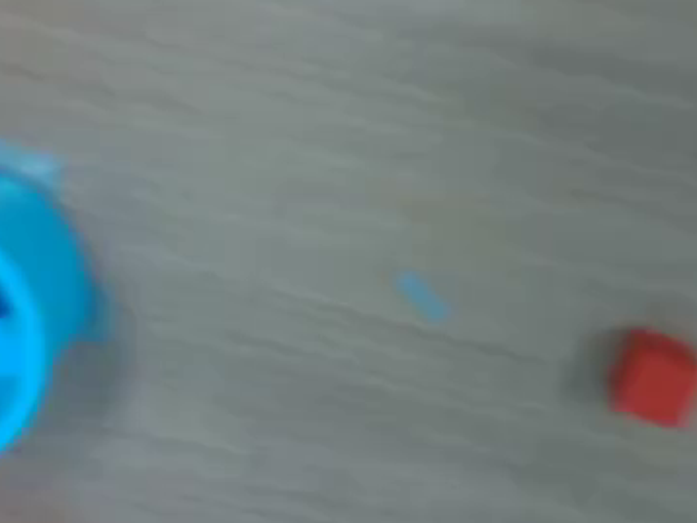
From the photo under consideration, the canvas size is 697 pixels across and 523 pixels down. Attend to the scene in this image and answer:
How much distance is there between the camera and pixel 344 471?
47.7cm

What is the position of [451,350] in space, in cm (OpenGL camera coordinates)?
(4.0, -3.4, -45.5)

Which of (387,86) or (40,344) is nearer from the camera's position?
(40,344)

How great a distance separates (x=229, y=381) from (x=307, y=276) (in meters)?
0.06

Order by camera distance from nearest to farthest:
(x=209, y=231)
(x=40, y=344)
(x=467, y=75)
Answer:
1. (x=40, y=344)
2. (x=467, y=75)
3. (x=209, y=231)

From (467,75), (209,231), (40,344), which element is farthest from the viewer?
(209,231)

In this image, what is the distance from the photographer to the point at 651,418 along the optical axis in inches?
16.80

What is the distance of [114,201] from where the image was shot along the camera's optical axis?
0.45m

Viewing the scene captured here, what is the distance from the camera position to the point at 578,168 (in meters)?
0.43

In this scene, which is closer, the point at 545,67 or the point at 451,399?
the point at 545,67

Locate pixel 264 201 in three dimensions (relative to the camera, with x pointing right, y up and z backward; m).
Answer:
(-0.031, 0.022, -0.444)

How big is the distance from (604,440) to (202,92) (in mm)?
202

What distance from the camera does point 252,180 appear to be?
44.2 cm

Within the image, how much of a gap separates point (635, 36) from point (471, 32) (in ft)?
0.18

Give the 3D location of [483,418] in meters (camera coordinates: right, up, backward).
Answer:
(0.053, -0.061, -0.463)

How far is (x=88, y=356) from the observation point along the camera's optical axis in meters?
0.47

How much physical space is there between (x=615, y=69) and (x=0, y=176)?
0.23m

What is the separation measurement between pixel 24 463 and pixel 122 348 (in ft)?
0.23

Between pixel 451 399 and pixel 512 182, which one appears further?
pixel 451 399

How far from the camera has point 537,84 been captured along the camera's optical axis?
16.57 inches

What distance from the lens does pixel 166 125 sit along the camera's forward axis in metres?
0.44

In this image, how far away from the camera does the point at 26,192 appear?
0.45m

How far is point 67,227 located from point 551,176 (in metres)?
0.18
